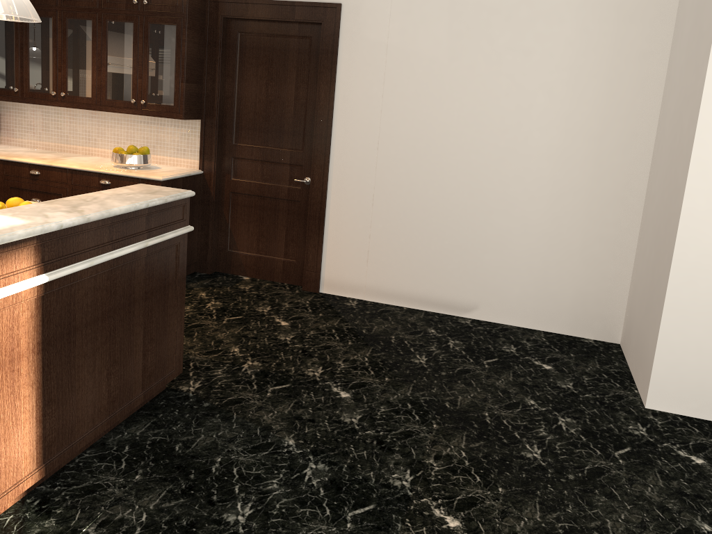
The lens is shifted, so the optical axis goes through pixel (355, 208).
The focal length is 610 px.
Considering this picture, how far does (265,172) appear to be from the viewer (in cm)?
523

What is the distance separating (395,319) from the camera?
4.67m

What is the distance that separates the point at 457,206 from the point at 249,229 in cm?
183

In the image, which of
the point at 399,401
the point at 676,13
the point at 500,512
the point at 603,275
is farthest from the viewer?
the point at 603,275

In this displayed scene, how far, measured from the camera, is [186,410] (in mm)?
3120

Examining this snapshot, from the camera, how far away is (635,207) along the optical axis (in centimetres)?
439

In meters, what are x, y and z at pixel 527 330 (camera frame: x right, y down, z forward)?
(1.31, 0.93, 4.68)

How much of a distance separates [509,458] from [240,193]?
3224mm

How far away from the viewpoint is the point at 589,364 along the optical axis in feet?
13.6

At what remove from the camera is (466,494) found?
2638mm

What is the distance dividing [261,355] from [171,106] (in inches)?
88.1

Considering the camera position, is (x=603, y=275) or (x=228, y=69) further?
(x=228, y=69)

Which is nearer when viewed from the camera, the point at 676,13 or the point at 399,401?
the point at 399,401

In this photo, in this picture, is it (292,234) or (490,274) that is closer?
(490,274)

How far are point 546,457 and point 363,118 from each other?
2.81 metres

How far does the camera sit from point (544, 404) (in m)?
3.52

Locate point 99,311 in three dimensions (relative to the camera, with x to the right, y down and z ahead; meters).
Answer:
(-1.08, 0.43, 2.58)

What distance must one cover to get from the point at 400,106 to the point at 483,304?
5.49 feet

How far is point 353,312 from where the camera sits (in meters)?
4.74

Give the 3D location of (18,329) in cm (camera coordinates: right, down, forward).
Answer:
(-119, 43, 216)

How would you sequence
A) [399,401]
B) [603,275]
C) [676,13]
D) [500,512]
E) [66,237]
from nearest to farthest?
1. [66,237]
2. [500,512]
3. [399,401]
4. [676,13]
5. [603,275]

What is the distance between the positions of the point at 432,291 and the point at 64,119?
11.9 feet

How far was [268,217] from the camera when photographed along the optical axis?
208 inches
